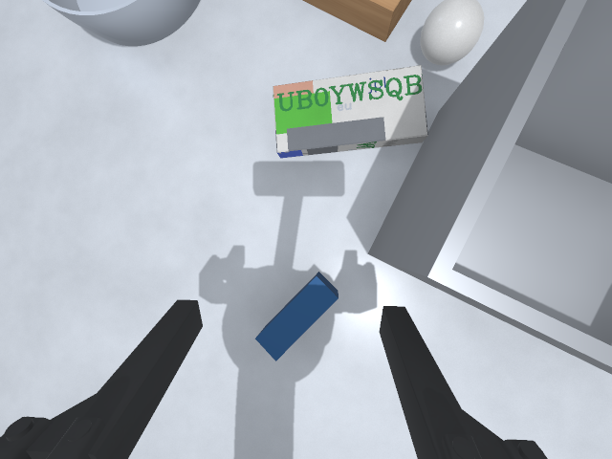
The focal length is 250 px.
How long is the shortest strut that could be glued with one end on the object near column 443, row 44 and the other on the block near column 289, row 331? approx. 180 mm
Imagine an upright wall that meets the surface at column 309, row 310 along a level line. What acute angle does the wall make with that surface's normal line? approx. 0°
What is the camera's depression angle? approx. 83°
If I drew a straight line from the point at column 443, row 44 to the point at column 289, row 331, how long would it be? approx. 225 mm
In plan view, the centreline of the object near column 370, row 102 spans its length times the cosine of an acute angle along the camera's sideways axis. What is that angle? approx. 4°
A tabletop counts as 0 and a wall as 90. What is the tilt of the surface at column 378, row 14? approx. 90°
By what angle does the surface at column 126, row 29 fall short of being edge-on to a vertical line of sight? approx. 12°
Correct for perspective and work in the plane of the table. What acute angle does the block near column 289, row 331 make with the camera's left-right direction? approx. 46°
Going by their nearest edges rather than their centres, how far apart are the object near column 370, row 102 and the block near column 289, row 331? approx. 96 mm
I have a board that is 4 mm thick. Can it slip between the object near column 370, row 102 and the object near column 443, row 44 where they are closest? yes
